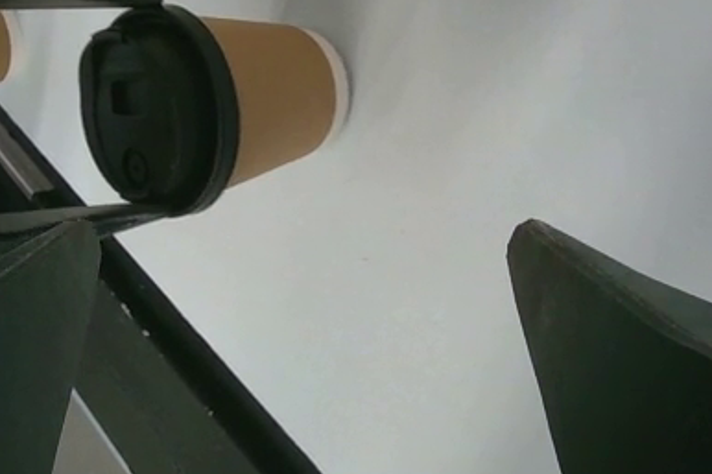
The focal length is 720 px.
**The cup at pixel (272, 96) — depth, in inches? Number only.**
11.6

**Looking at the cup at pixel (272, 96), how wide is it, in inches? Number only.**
2.8

